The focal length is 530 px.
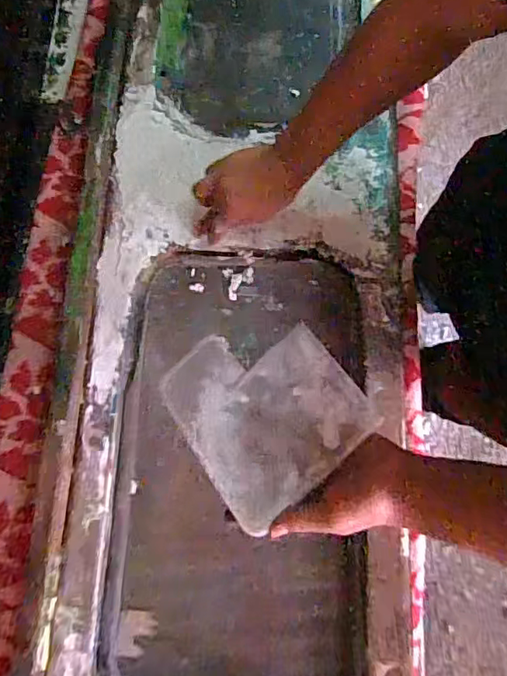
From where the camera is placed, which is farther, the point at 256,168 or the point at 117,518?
the point at 117,518

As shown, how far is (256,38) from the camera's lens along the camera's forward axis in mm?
612

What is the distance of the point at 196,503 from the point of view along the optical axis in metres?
0.637

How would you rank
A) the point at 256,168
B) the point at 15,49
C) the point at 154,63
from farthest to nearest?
1. the point at 15,49
2. the point at 154,63
3. the point at 256,168

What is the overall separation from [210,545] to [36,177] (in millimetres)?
479

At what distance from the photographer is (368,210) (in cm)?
61.0

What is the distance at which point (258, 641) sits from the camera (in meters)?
0.639

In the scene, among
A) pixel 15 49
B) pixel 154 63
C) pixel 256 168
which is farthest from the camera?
pixel 15 49

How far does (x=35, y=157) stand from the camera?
67.0cm

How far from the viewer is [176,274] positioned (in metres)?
0.629

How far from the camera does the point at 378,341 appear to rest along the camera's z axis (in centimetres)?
62.5

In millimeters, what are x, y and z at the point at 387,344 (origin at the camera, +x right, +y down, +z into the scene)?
(151, -11, 624)

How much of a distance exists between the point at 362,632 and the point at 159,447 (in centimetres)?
26.2

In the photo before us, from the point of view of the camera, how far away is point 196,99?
61.5 centimetres

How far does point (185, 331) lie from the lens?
64.1 cm

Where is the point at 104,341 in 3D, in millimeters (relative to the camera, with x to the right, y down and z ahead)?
(-167, -14, 619)

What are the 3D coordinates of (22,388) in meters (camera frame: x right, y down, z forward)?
(-0.277, 0.038, 0.682)

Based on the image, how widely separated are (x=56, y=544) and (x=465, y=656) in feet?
3.305

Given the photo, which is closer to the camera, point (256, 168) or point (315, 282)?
point (256, 168)

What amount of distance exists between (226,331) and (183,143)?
0.233m

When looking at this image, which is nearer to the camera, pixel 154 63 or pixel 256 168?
pixel 256 168

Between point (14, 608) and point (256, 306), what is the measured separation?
16.08 inches

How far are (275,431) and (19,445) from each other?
12.80 inches
